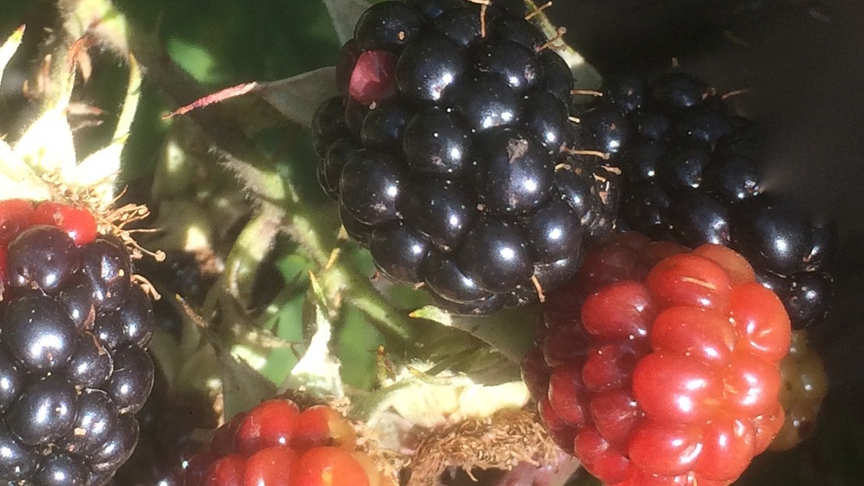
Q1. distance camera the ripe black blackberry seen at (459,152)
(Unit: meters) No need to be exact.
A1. 0.09 meters

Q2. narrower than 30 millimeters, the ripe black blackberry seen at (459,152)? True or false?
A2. true

